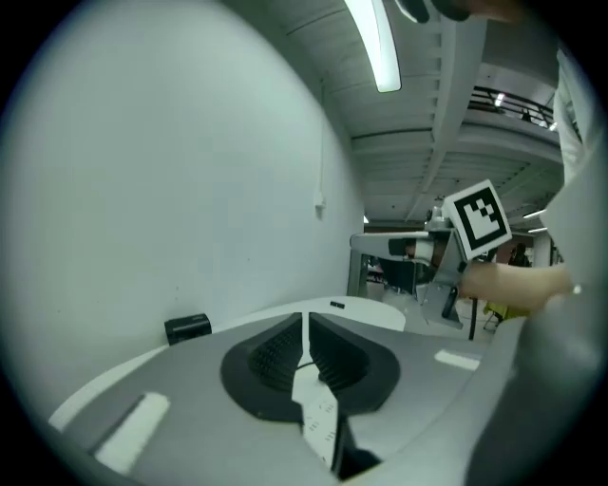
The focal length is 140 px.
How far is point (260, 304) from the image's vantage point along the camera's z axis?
0.572 m

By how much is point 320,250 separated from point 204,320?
0.840 m

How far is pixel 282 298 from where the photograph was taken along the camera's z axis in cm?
69.8

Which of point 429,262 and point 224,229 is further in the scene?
point 224,229

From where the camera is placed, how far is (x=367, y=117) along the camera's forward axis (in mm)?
1280

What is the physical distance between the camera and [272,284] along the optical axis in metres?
0.629

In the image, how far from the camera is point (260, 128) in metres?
0.490

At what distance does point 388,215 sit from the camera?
14.865ft

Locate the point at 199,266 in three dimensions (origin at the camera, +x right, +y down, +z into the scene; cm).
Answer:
(-30.2, 6.7, 36.0)

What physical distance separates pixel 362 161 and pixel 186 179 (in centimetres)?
275.6

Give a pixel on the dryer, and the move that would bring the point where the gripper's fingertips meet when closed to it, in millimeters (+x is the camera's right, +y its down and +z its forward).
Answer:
(187, 327), offset (-298, 161, 159)

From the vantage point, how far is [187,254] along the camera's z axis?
33.1 cm

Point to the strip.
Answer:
(318, 419)

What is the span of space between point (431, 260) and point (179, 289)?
0.528m

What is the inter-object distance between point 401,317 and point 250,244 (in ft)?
2.430

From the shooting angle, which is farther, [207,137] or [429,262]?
[207,137]

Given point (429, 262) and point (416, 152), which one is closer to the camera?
point (429, 262)

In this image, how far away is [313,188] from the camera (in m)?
0.894

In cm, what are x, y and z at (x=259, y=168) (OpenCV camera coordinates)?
(-17.2, -30.0, 52.1)
